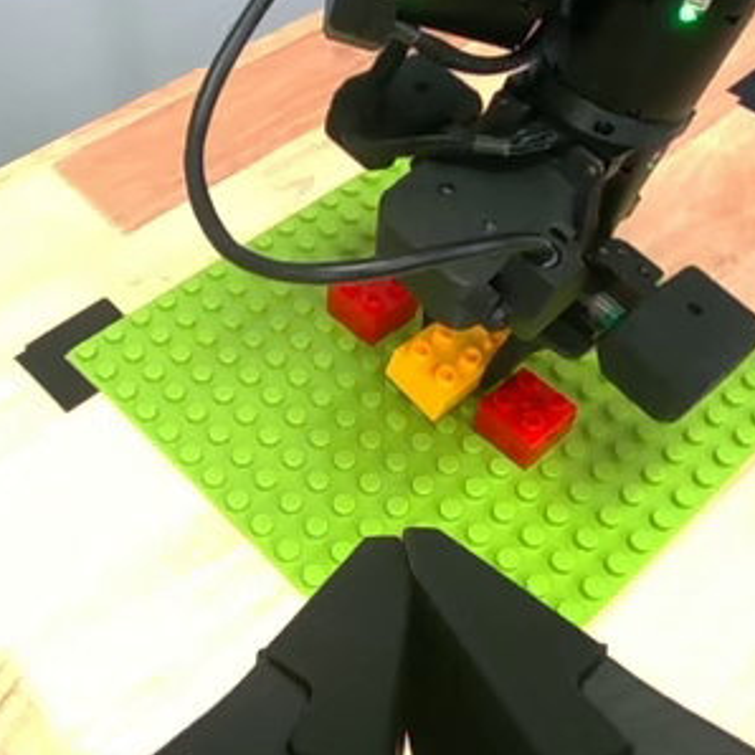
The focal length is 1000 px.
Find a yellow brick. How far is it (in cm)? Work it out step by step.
Position in the image: (442, 366)
Edge pixels: (423, 331), (477, 384)
Size in pixels = sqrt((477 - 423)^2 + (384 - 331)^2) = 76 px
Physical size ≈ 3.4 cm
Depth = focal length * physical size / size in pixels = 1000 * 3.4 / 76 = 44.7 cm
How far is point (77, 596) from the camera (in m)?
0.403
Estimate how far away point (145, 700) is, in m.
0.377
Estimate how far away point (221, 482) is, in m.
0.434
